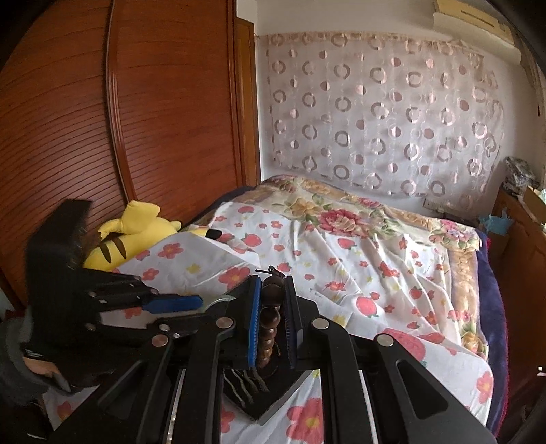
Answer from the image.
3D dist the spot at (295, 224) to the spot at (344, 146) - 119.3 cm.
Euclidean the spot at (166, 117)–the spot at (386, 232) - 113.2 cm.
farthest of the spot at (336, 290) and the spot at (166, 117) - The spot at (166, 117).
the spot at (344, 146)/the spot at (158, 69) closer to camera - The spot at (158, 69).
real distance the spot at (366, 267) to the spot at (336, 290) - 17.4 cm.
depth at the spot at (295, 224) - 96.7 cm.
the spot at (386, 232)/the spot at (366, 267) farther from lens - The spot at (386, 232).
